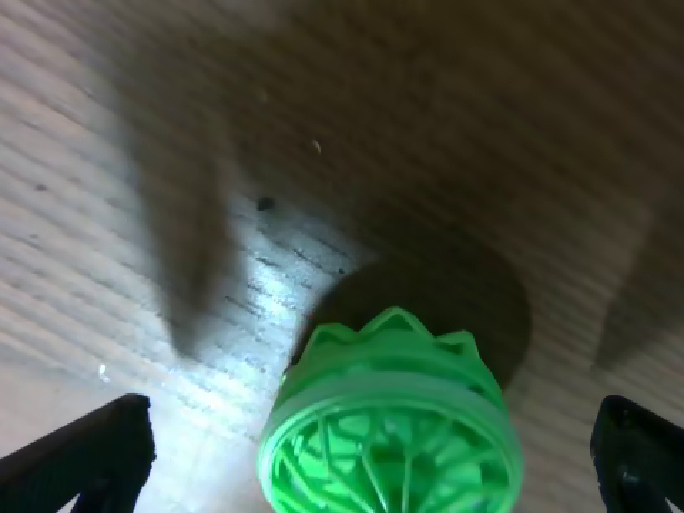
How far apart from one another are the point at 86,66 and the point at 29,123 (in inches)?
0.65

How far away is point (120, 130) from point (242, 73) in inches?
1.01

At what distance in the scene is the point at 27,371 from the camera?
117 mm

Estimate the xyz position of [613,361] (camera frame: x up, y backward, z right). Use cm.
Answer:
(-2.4, -10.1, 6.2)

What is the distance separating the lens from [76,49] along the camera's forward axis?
0.263 feet

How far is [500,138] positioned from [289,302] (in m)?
0.05

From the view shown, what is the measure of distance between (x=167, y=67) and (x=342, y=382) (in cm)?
6.2

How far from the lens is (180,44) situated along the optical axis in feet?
0.26

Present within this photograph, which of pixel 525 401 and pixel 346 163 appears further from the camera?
pixel 525 401

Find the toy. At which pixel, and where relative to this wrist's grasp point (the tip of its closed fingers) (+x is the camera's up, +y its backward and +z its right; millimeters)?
(391,426), offset (3, 12, 5)

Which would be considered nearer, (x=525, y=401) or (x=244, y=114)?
(x=244, y=114)

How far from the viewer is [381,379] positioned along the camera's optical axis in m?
0.08

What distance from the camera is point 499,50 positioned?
0.243 ft

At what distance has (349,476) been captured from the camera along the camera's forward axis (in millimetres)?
88

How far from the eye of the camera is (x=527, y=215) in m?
0.09

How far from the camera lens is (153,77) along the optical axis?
3.19 inches

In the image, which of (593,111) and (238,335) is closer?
(593,111)

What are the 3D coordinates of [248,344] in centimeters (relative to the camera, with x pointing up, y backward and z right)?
(-2.0, -10.7, -2.1)
